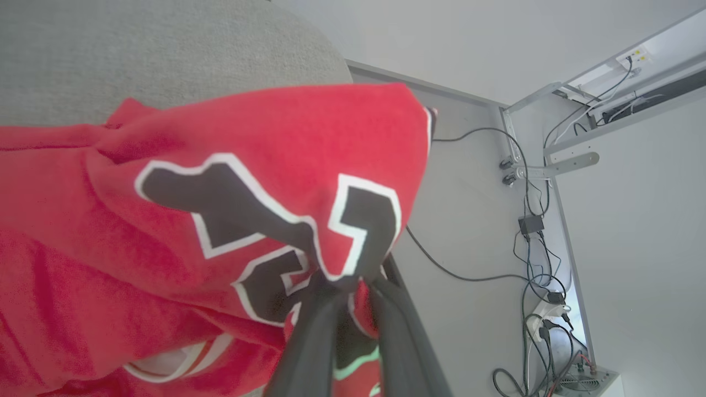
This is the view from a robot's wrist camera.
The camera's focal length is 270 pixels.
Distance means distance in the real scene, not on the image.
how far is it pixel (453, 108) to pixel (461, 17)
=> About 33.6 cm
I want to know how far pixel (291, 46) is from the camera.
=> About 29.3 cm
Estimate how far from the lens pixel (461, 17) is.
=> About 57.8 cm
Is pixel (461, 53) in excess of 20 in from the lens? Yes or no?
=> Yes
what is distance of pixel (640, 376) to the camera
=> About 70.6 cm
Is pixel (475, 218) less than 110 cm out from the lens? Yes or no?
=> Yes
